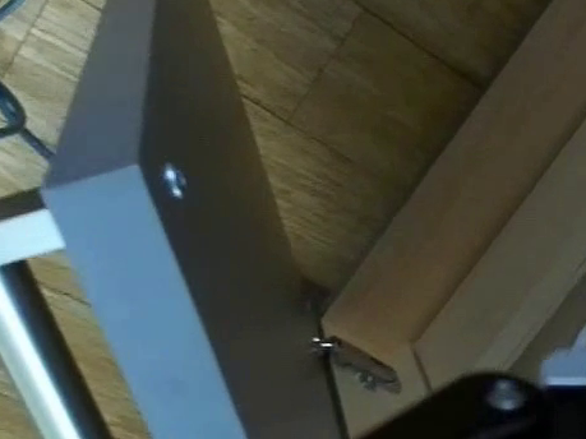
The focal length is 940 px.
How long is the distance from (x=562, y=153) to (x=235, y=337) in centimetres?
65.2

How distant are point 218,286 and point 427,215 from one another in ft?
2.102

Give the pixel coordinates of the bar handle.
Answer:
[64, 412]

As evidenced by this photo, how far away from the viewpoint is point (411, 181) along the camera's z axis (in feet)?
3.279

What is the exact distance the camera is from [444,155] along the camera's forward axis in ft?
2.812

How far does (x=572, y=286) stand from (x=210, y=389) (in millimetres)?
634

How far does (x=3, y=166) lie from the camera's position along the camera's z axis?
955 millimetres

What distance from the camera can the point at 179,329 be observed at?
0.686ft

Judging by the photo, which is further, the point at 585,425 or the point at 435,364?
the point at 435,364

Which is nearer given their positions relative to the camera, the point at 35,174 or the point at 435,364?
the point at 435,364

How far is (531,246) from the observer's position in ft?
2.699

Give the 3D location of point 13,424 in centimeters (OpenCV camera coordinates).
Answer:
(-29.4, 22.2, 107.8)

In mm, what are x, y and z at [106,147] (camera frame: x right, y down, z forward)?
(-37, -15, 204)

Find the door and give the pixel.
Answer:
(218, 277)

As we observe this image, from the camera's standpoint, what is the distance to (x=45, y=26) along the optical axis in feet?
2.961

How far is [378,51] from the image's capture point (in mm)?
936

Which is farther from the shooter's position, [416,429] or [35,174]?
[35,174]

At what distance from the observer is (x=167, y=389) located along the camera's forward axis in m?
0.214

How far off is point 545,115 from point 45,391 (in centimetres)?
67.5
